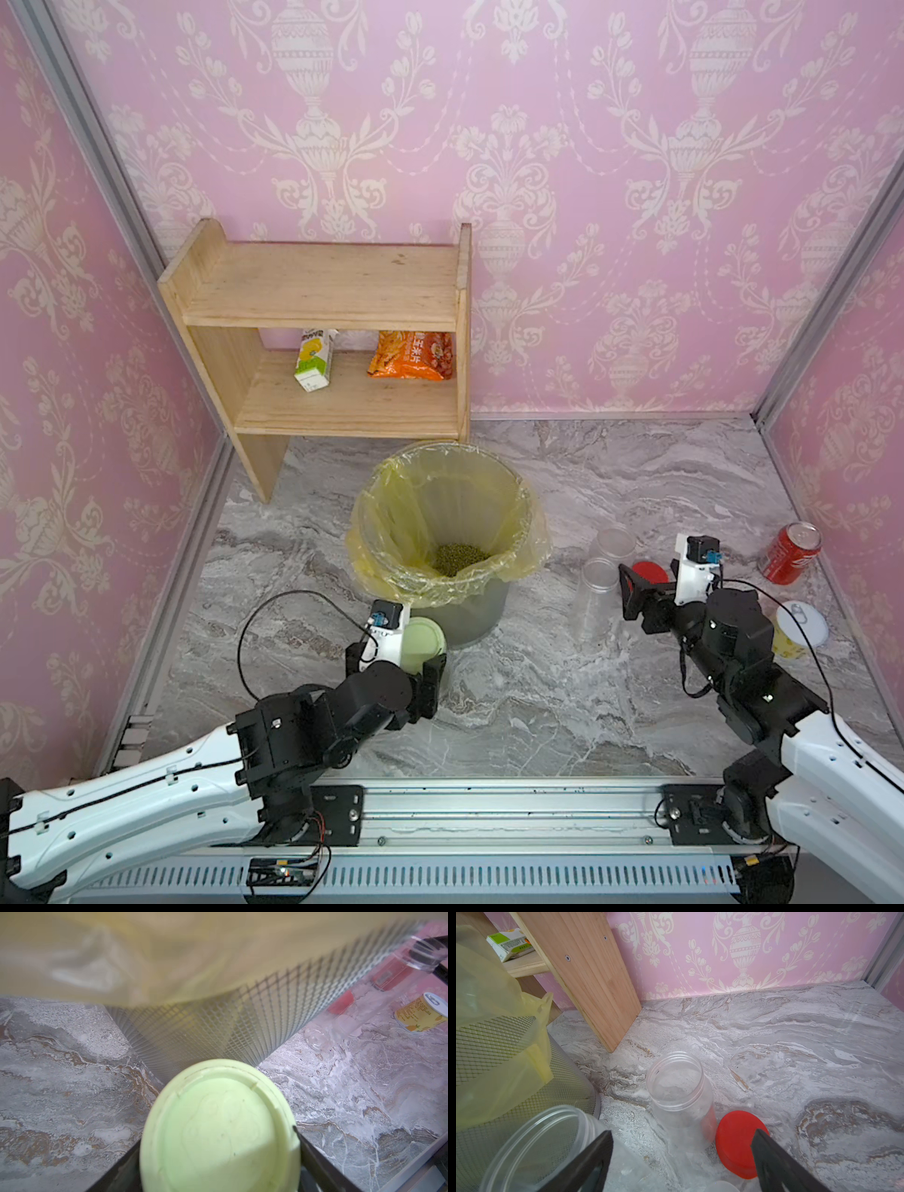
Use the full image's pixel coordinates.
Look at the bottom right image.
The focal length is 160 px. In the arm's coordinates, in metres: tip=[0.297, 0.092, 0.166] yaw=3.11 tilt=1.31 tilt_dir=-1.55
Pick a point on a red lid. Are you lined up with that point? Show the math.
Red lid: at (737, 1142)
Going straight down, the gripper lands at: (706, 1189)
Error right in the image ≈ 0.046 m
Error up in the image ≈ 0.038 m
Image right, in the arm's axes = (cos(yaw), sin(yaw)) = (cos(3.11), sin(3.11)) = (-1.000, 0.032)
Image up, in the arm's axes = (-sin(yaw), cos(yaw)) = (-0.032, -1.000)
Move = error right * image right + error up * image up = 0.046 * (-1.000, 0.032) + 0.038 * (-0.032, -1.000) = (-0.047, -0.037) m
Target = tip + move = (0.297, 0.092) + (-0.047, -0.037) = (0.250, 0.055) m
Distance to move = sqrt((-0.047)^2 + (-0.037)^2) = 0.060 m
Lined up (within 0.02 m)? 0.060 >= 0.02, so no
